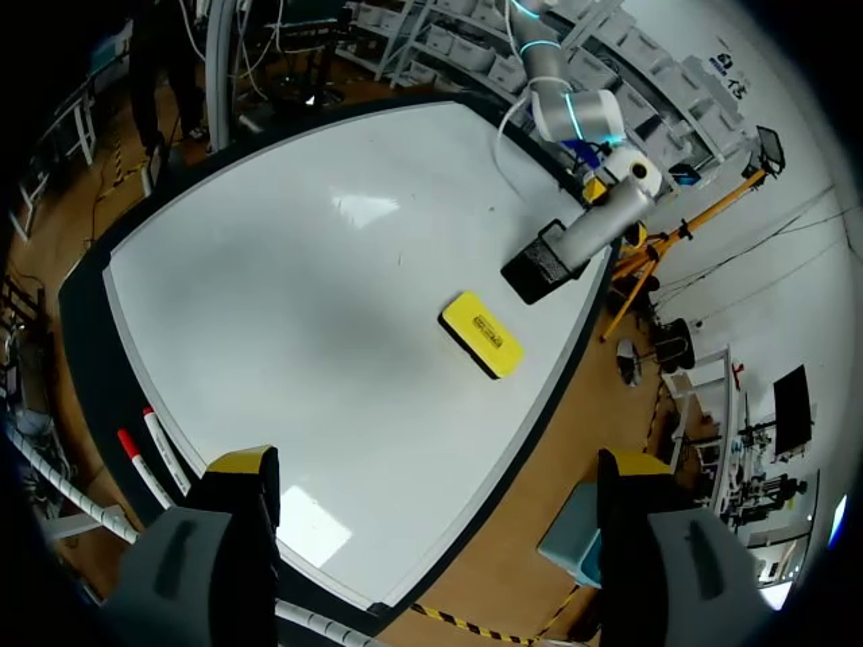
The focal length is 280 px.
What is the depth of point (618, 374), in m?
1.692
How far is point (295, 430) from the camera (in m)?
0.241
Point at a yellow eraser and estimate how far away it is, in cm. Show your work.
Pixel: (465, 317)
Edges: (452, 302), (513, 370)
Size in the image = √((513 - 452)² + (370 - 302)²) = 91 px
Physical size ≈ 11.0 cm
Distance from the camera = focal length × physical size / size in the image = 280 × 11.0 / 91 = 33.8 cm
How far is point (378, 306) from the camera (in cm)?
32.1
